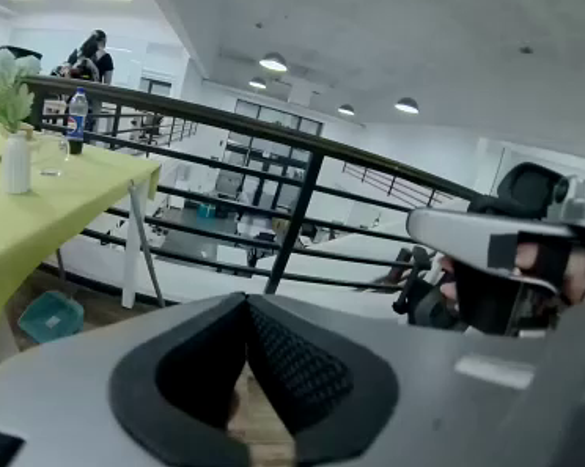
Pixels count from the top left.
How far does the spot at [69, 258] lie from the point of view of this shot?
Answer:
92.0 cm
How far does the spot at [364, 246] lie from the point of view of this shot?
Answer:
313.8 cm
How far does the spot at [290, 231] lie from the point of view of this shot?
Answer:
120.0 cm
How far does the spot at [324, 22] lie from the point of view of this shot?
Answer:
316.1 cm
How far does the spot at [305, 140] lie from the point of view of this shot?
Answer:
98.6 cm
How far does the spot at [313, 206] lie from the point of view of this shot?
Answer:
741.9 cm
